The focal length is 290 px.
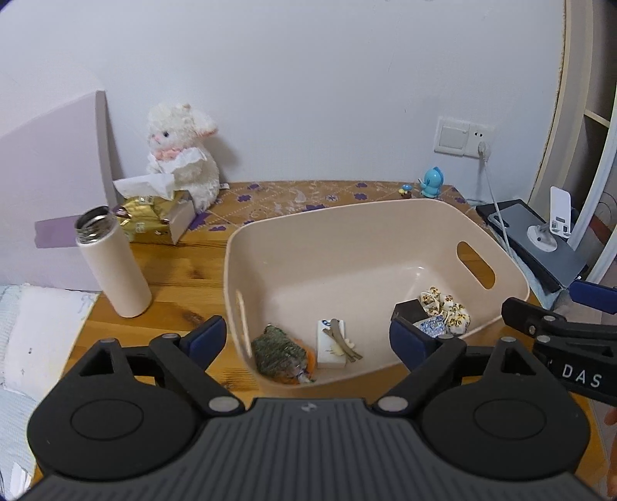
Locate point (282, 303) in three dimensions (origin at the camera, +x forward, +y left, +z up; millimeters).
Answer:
(375, 34, -70)

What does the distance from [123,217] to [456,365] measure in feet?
1.825

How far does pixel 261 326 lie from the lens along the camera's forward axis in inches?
13.44

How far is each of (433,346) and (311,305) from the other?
0.903 ft

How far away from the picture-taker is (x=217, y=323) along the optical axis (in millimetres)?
132

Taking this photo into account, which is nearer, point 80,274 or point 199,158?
point 199,158

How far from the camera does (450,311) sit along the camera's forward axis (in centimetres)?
33.2

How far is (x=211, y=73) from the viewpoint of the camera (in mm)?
491

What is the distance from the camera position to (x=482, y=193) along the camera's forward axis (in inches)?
27.43

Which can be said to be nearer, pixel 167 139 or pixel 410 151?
pixel 167 139

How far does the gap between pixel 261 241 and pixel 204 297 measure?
0.434 feet

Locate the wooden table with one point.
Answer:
(169, 270)

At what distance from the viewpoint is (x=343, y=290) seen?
0.390m

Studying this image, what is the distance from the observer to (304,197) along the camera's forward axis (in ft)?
1.978

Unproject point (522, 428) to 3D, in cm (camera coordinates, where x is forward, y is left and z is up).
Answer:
(4.0, -4.7, -3.9)

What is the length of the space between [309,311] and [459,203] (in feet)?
1.525

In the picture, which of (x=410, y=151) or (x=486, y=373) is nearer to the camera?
(x=486, y=373)

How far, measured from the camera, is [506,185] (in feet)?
2.223
